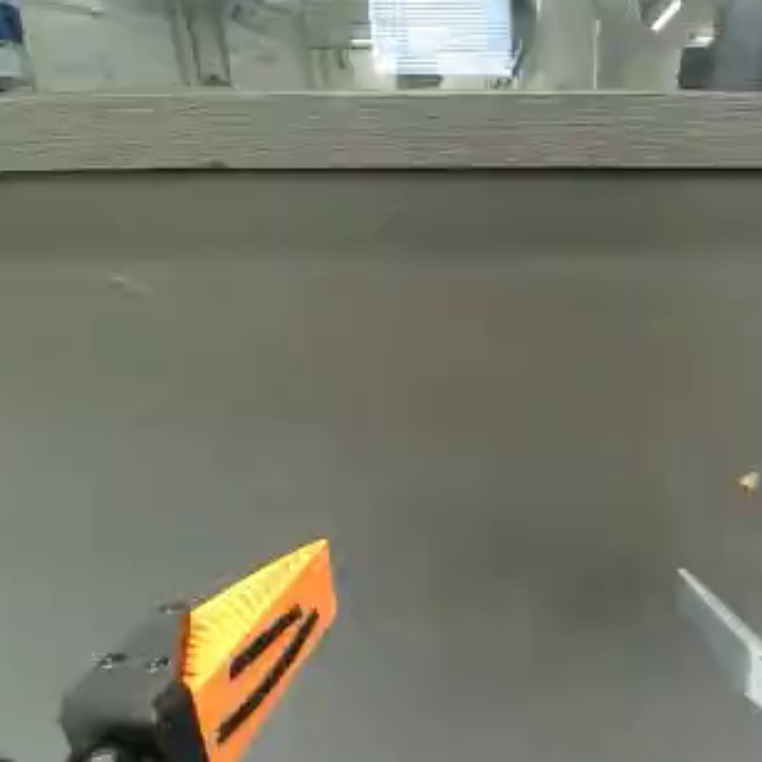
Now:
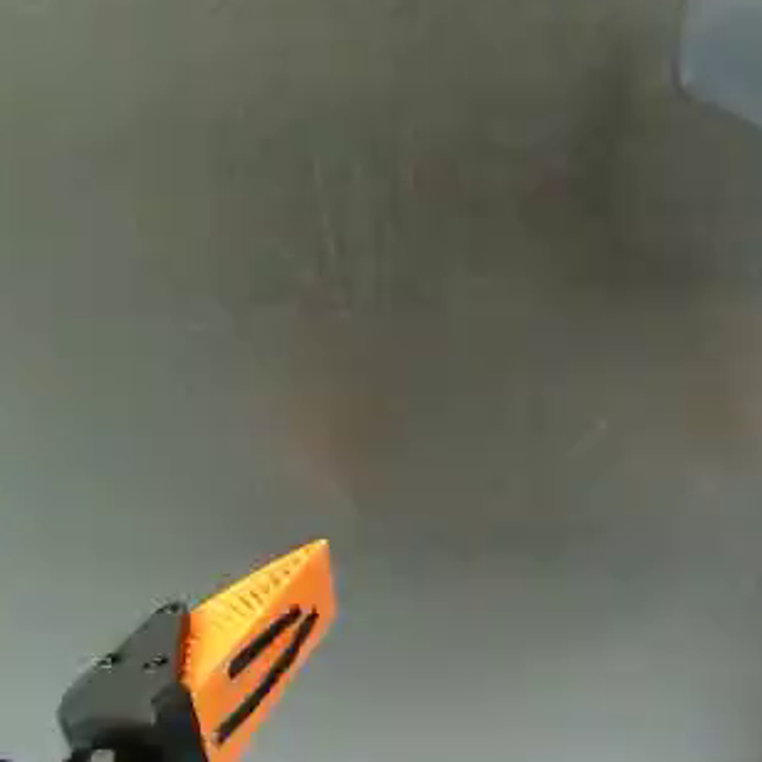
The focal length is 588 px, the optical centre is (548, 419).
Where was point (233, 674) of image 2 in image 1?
on the gripper
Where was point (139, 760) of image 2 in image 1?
on the gripper
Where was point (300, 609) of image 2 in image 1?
on the gripper
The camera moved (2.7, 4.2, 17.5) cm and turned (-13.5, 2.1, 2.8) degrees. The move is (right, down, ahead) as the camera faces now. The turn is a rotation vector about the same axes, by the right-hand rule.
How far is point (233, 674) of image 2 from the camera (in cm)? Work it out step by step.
In image 1: it moves with the camera, so can't triangulate
Depth ~ 13.1 cm
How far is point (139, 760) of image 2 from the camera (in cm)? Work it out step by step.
In image 1: it moves with the camera, so can't triangulate
Depth ~ 10.6 cm
